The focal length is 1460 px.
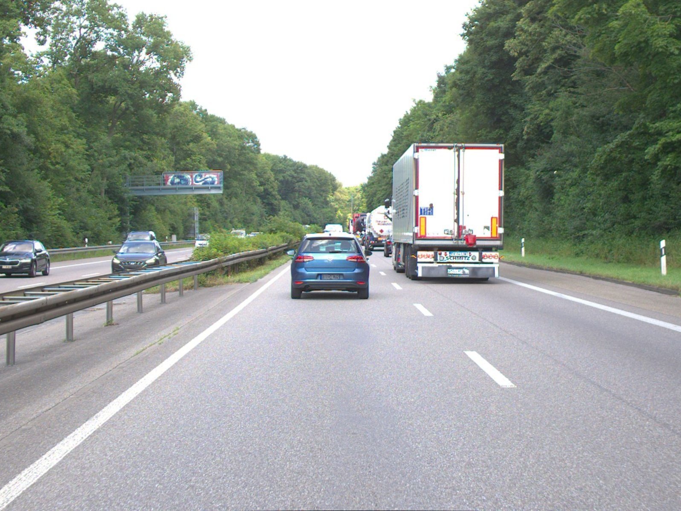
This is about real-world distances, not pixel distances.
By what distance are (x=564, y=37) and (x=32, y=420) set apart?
219 ft

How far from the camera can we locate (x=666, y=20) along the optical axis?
4551 cm

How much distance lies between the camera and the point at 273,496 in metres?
8.32

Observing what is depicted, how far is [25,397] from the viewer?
44.6ft

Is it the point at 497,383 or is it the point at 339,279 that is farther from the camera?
the point at 339,279

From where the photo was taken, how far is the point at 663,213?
5400 cm

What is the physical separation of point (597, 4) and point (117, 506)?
148ft

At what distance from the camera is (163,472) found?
9106 mm

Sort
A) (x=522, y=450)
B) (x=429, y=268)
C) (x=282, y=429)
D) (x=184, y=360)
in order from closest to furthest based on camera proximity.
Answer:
1. (x=522, y=450)
2. (x=282, y=429)
3. (x=184, y=360)
4. (x=429, y=268)

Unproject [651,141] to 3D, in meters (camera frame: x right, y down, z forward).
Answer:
(11.39, -4.14, 53.25)

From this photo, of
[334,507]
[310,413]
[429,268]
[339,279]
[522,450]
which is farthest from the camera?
[429,268]

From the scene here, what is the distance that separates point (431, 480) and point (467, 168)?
32.4 metres

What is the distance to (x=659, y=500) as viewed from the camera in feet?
27.2

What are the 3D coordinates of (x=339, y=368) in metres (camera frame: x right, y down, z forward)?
(-0.01, 1.21, 15.79)

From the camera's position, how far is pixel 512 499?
27.4 ft

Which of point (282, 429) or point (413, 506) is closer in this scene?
point (413, 506)

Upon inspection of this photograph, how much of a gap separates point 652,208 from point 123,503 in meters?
49.5

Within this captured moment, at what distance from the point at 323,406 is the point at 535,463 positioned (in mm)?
3251

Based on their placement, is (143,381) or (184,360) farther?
(184,360)

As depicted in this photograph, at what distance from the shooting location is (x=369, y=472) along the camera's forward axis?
30.1 ft

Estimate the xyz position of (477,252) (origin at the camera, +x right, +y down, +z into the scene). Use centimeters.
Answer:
(385, -7, 4091)

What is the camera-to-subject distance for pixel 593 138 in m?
63.0

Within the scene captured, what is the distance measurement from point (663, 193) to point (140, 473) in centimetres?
4764
